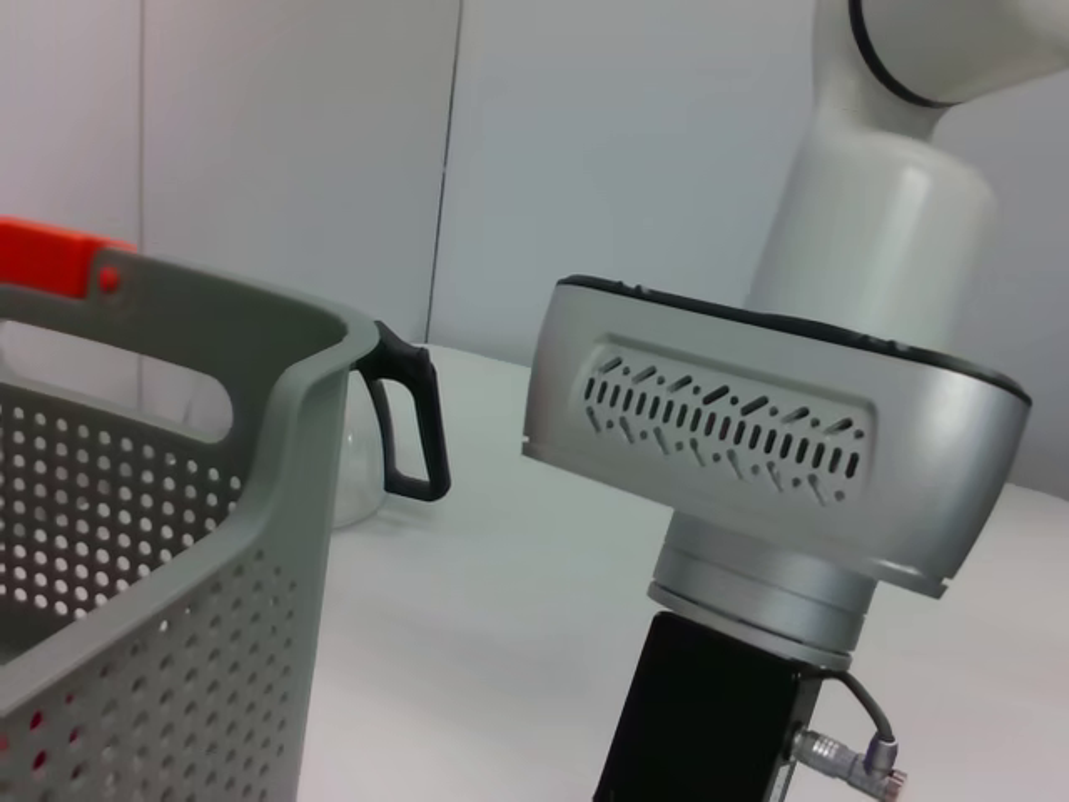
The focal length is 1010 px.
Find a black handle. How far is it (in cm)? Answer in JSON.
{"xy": [395, 360], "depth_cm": 57.5}
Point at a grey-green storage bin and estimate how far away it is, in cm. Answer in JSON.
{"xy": [106, 700], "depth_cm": 22.7}
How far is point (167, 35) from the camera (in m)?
0.573
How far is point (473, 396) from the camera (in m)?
0.849
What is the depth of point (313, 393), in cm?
27.9
